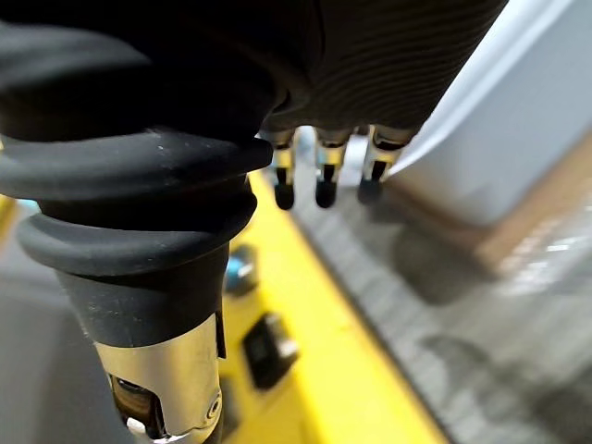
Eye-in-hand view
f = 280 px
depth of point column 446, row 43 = 0.065 m
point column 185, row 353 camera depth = 0.082 m
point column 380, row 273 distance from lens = 0.626 m
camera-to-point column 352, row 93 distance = 0.081 m
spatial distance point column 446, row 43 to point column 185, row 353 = 0.105 m
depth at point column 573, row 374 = 0.402 m
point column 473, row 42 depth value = 0.067 m
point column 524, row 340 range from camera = 0.449 m
